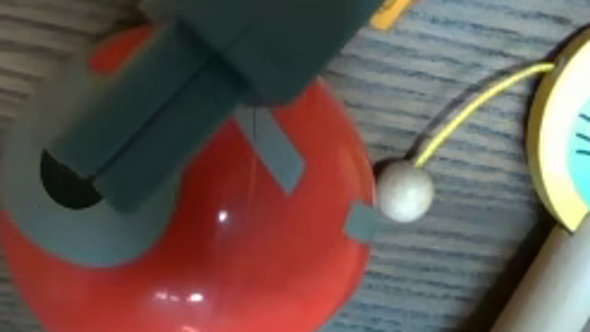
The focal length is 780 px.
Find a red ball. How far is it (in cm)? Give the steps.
Pixel: (185, 321)
Edges: (45, 327), (371, 196)
Size in pixels = √((371 - 45)² + (327 - 196)²) = 351 px
Physical size ≈ 5.0 cm
Depth = focal length · physical size / size in pixels = 780 · 5.0 / 351 = 11.1 cm
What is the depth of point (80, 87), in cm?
10.7
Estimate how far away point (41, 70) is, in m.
0.150
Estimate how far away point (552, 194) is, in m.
0.148
